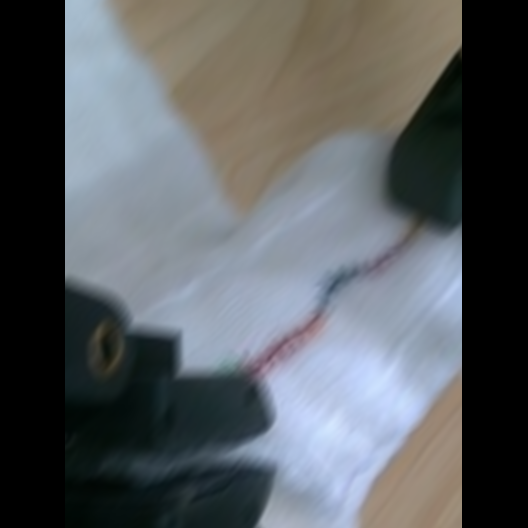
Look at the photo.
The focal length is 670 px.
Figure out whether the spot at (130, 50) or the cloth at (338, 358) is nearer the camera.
the cloth at (338, 358)
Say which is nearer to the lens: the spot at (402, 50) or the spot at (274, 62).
the spot at (274, 62)
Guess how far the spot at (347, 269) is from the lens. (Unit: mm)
about 126 mm
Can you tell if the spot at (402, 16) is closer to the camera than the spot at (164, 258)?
no
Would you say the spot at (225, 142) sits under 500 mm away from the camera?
yes
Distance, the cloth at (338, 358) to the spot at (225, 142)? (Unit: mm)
about 135 mm
